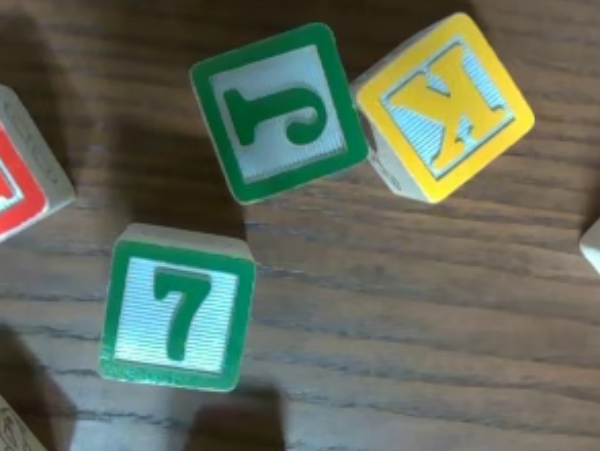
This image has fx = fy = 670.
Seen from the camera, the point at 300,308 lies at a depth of 175 millimeters.
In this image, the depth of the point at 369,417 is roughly 181 millimeters.
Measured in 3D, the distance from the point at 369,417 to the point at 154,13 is 118 millimeters.
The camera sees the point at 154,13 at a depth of 162 millimeters.
